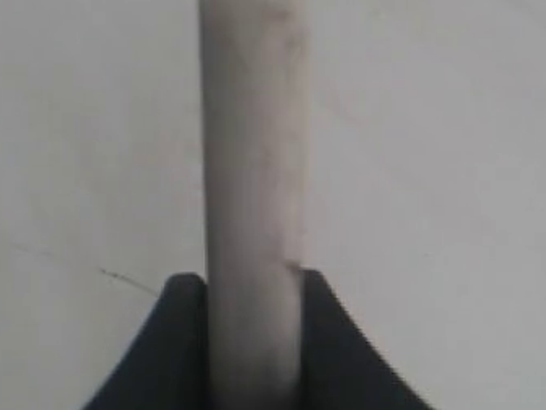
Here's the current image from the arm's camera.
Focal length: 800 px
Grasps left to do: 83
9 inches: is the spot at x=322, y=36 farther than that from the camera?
Yep.
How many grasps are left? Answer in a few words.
83 grasps left
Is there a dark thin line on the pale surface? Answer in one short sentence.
Yes, there is a thin dark line on the pale surface.
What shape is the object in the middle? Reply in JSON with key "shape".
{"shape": "long and straight, like a rod"}
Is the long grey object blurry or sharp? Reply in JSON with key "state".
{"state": "blurry"}
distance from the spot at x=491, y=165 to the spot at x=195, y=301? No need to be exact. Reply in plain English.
I'd say 11 inches.
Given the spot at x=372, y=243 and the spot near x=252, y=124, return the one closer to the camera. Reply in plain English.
The spot near x=252, y=124 is closer.
